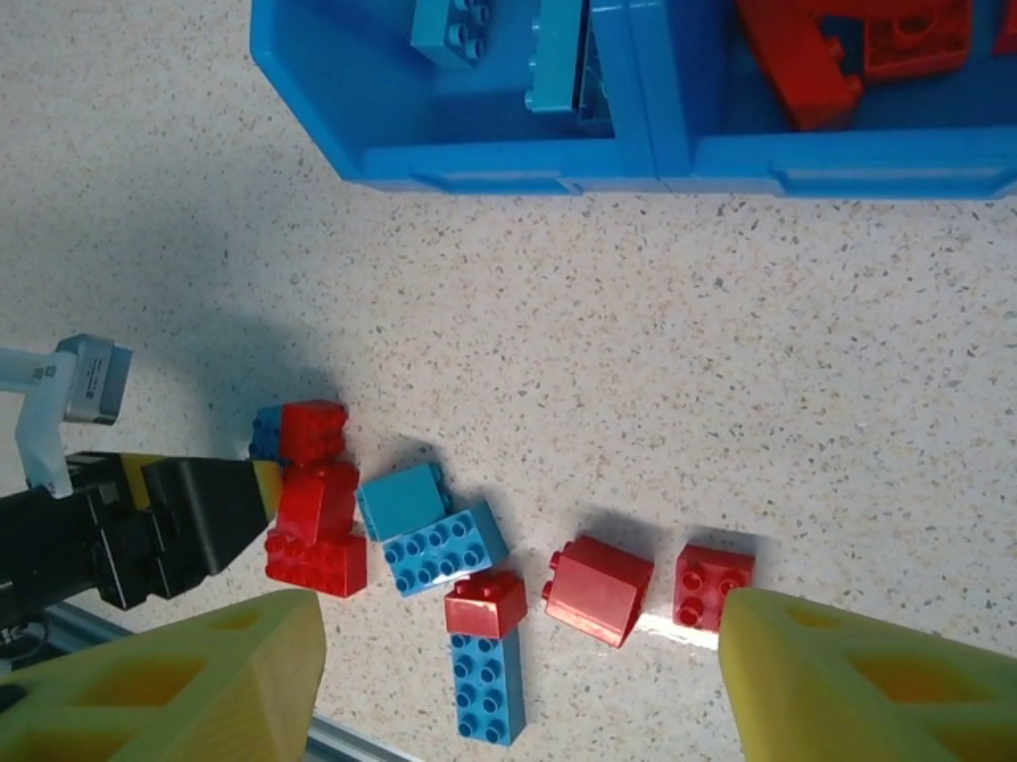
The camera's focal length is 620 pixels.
Is the red lego @ (595, 594) wider than 2.1 cm across?
Answer:
yes
Check this for me: is the blue brick @ (464, 543) wider than 6.6 cm?
Answer:
no
So if the blue brick @ (464, 543) were to go to where the red lego @ (595, 594) is, what's that move in the camera's left/right, up/down and forward/back? [centimeters]
Answer:
right: 6.2 cm, down: 1.2 cm and back: 4.3 cm
